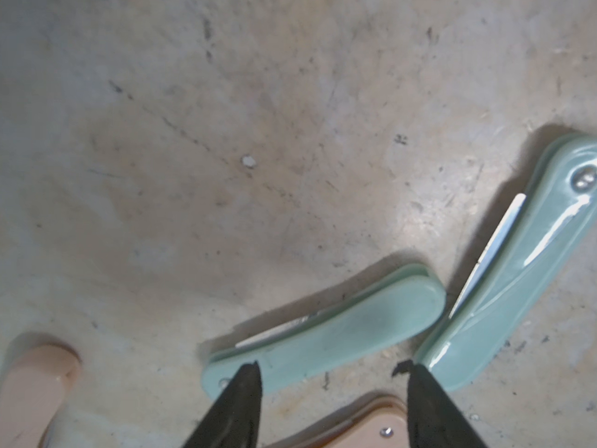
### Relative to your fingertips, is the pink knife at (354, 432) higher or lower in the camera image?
Lower.

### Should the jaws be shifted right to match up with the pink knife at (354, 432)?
Yes.

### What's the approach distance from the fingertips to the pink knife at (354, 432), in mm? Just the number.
13

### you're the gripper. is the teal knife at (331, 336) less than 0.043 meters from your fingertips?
Yes.

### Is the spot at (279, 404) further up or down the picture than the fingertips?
Down.

